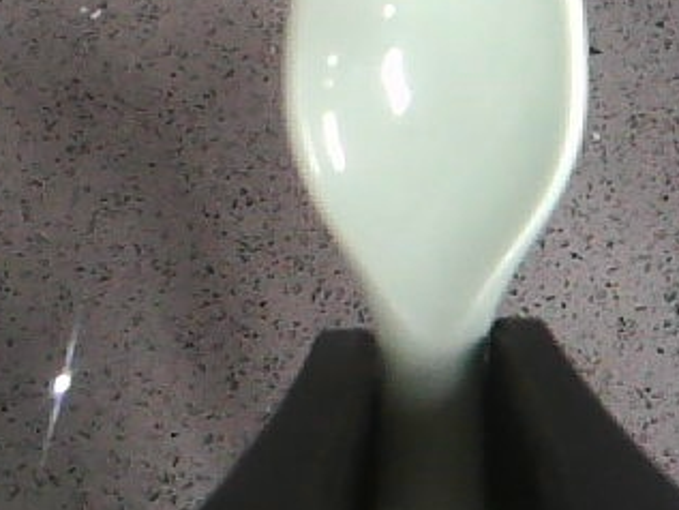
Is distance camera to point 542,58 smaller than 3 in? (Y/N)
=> N
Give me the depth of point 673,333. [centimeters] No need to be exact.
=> 29 cm
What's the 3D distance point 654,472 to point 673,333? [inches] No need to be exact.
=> 8 in
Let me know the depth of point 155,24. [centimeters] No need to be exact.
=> 33 cm
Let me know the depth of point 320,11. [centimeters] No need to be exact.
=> 12 cm
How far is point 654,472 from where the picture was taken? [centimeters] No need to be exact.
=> 9 cm
